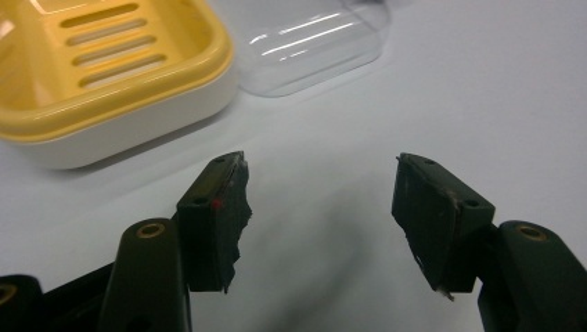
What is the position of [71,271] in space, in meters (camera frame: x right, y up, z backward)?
(-0.080, -0.039, -0.108)

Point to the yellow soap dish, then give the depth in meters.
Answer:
(103, 76), 0.149 meters

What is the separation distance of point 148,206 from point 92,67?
0.085 meters

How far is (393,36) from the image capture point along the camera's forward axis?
0.604ft

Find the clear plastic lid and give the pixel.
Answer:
(312, 44)

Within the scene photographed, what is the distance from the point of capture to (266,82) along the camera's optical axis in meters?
0.158

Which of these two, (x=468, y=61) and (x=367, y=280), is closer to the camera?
(x=367, y=280)

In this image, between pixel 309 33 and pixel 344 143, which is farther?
pixel 309 33

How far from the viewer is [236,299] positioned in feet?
0.343

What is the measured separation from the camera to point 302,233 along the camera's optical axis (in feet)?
0.386

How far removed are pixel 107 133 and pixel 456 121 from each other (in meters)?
0.158

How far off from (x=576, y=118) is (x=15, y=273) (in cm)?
26.0

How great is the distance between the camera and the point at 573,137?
0.488 feet

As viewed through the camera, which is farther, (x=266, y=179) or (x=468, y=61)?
(x=468, y=61)

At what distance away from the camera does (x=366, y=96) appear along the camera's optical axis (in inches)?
6.17

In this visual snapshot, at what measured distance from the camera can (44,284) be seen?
100mm

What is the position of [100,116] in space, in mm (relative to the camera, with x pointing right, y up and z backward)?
(-68, 17, -105)

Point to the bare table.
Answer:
(485,103)

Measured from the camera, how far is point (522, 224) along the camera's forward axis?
6.8 cm

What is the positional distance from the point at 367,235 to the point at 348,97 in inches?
2.90
